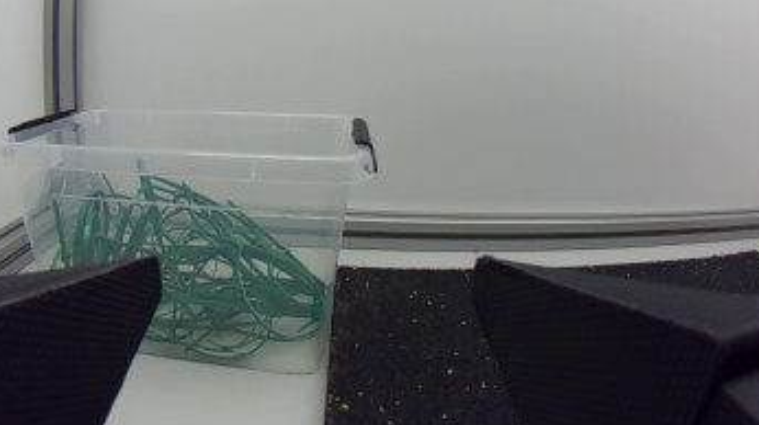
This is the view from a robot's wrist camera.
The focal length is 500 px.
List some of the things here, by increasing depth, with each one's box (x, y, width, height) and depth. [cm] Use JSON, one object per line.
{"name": "clear plastic bin", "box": [2, 110, 375, 262], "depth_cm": 31.5}
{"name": "green cable", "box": [53, 175, 274, 184], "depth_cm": 33.2}

